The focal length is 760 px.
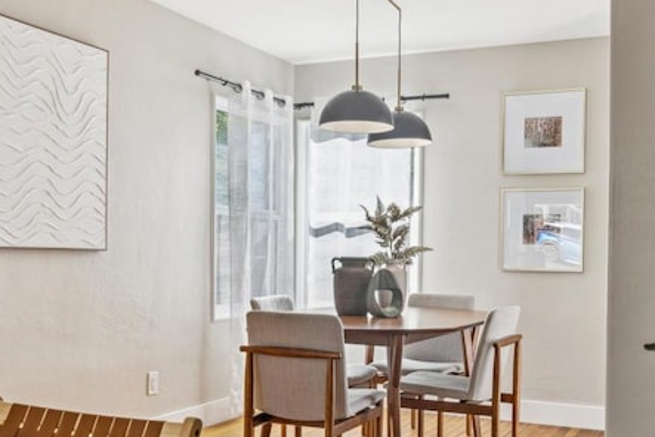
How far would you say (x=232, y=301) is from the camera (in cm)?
504

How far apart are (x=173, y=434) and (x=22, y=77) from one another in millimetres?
2635

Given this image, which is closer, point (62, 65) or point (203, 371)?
point (62, 65)

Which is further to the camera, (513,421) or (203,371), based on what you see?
(203,371)

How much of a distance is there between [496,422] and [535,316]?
1646 millimetres

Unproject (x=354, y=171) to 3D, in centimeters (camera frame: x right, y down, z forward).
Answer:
(20, -34, 565)

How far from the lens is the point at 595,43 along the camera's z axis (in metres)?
4.90

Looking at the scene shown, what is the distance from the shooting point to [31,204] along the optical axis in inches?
146

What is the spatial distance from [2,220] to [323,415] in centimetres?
171

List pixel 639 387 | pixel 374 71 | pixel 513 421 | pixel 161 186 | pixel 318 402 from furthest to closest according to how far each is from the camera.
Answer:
pixel 374 71 → pixel 161 186 → pixel 513 421 → pixel 318 402 → pixel 639 387

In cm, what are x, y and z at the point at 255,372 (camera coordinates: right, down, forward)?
(-31, 67, 329)

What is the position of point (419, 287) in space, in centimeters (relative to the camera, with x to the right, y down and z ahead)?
(65, 49, 538)

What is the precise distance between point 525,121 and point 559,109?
9.3 inches

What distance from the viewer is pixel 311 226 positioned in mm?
5783

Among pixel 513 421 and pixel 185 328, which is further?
pixel 185 328

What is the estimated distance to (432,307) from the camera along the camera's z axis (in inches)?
180

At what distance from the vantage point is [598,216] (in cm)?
483

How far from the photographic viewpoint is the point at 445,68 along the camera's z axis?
17.6ft

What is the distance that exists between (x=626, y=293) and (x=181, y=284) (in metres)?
3.05

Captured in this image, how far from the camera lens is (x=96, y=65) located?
4.11 metres

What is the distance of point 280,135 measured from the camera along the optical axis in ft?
18.1

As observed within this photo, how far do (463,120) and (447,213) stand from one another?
0.66 m

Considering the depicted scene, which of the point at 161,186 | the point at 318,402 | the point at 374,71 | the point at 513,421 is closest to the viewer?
the point at 318,402
